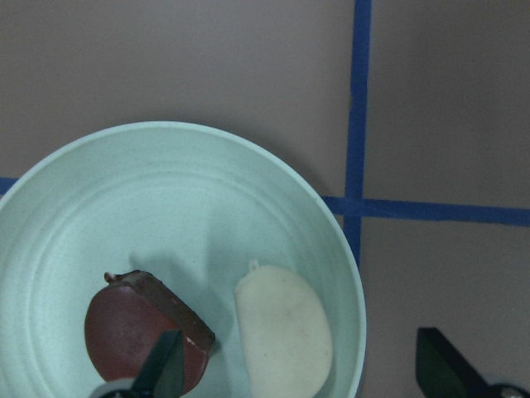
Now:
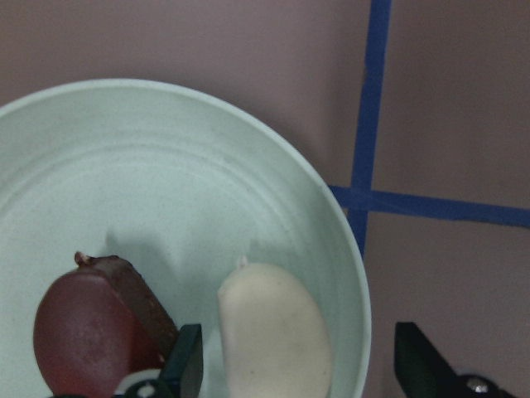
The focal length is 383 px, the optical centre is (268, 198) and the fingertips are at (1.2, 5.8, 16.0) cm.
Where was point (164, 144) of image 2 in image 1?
[186, 170]
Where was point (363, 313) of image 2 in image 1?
[358, 303]
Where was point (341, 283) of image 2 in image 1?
[339, 279]
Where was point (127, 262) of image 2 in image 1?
[148, 273]
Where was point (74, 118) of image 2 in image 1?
[112, 154]
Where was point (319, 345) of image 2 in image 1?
[320, 330]
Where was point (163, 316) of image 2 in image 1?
[186, 310]
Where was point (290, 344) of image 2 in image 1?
[296, 330]
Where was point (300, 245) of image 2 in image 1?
[303, 249]
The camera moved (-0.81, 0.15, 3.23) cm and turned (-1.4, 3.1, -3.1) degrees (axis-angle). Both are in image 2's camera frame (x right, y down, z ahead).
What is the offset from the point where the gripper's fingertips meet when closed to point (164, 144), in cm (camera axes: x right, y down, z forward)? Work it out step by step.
Same point in image 1: (186, 170)
Lens distortion: small
With the camera's turn undone = (186, 170) rotated by (1.4, -3.1, 3.1) degrees = (166, 155)
Shift in y = 155 - 144 = 11 px
Pixels from centre = 155 - 198 = -43 px
Depth = (focal length * move down - pixels from centre * move ahead) / shift = (383 * 0.15 - (-43) * 3.23) / 11 = (57.45 - (-138.89)) / 11 = 196.34 / 11 = 17.8 cm
Right of the camera = (x - centre x) * depth / focal length = (164 - 268) * 17.8 / 383 = -4.8 cm
Down from the camera = (y - centre y) * depth / focal length = (144 - 198) * 17.8 / 383 = -2.5 cm
From the fingertips = (right, down, depth) - fingertips = (-4.8, -2.5, 17.8) - (1.2, 5.8, 16.0) = (-6.0, -8.3, 1.8) cm
If I closed now, would that point be between the fingertips? no
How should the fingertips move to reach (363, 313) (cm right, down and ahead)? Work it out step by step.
Same point in image 1: (358, 303)
Lens distortion: small
With the camera's turn undone = (358, 303) rotated by (1.4, -3.1, 3.1) degrees = (330, 296)
Shift in x = 330 - 363 = -33 px
Pixels from centre = 330 - 268 = 62 px
Depth = (focal length * move right - pixels from centre * move ahead) / shift = (383 * (-0.81) - 62 * 3.23) / (-33) = (-310.23 - 200.26) / (-33) = -510.49 / (-33) = 15.5 cm
Right of the camera = (x - centre x) * depth / focal length = (363 - 268) * 15.5 / 383 = 3.8 cm
Down from the camera = (y - centre y) * depth / focal length = (313 - 198) * 15.5 / 383 = 4.7 cm
From the fingertips = (right, down, depth) - fingertips = (3.8, 4.7, 15.5) - (1.2, 5.8, 16.0) = (2.6, -1.1, -0.5) cm
If I closed now, would that point be between the fingertips? maybe
